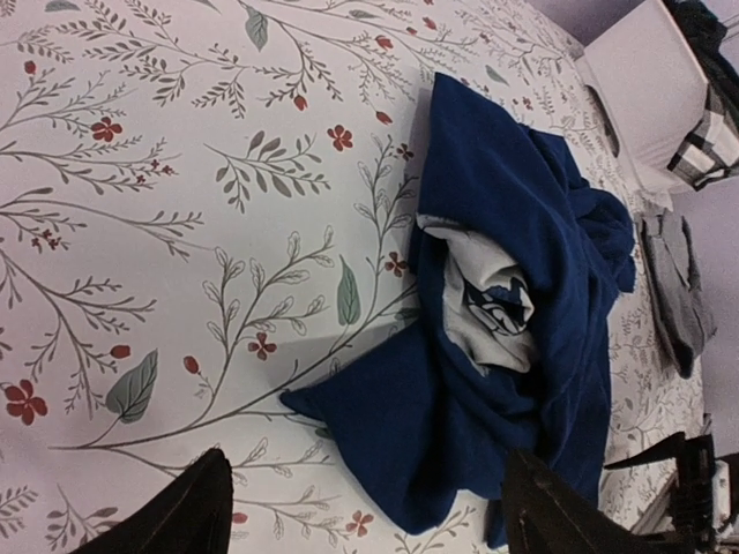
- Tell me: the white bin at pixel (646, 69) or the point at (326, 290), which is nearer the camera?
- the point at (326, 290)
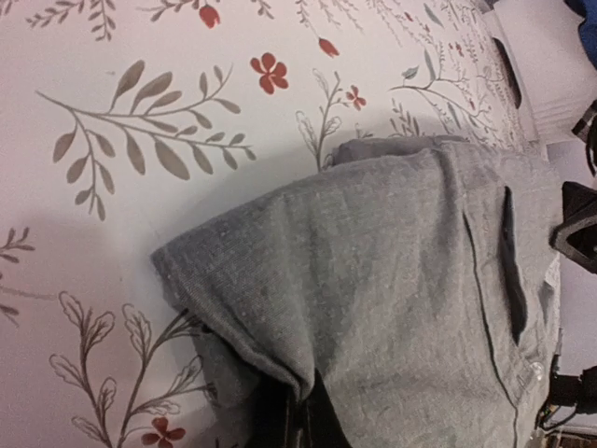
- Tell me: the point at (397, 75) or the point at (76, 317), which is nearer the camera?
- the point at (76, 317)
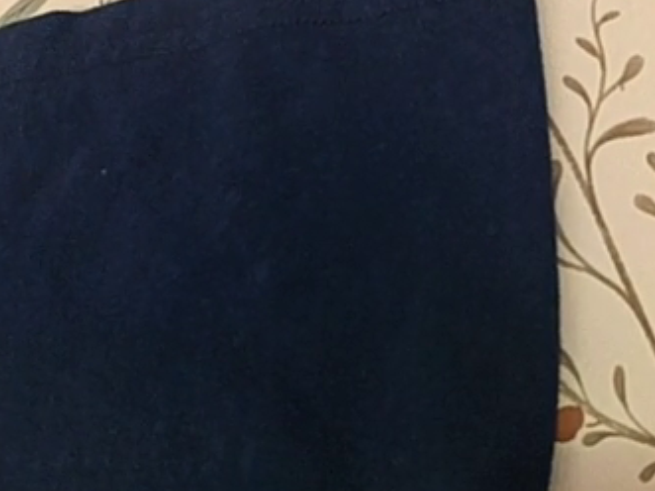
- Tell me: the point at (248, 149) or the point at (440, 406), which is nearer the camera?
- the point at (440, 406)
